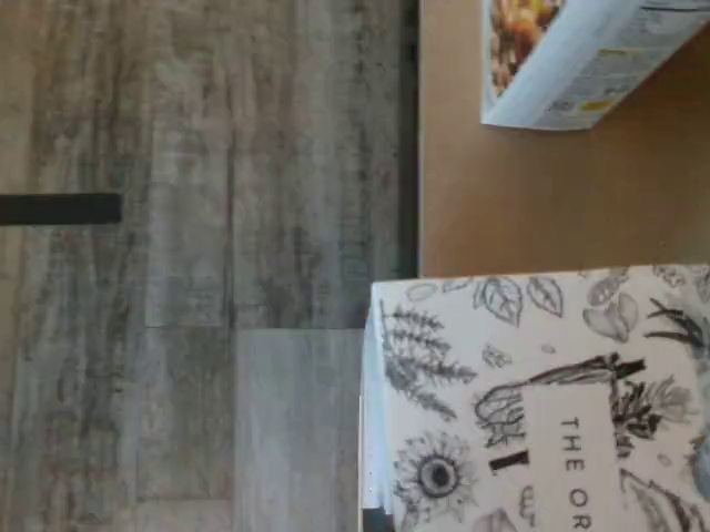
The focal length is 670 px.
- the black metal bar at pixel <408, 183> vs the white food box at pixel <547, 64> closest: The white food box.
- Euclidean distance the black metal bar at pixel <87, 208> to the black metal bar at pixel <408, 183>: 0.194m.
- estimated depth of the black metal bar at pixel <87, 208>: 0.400m.
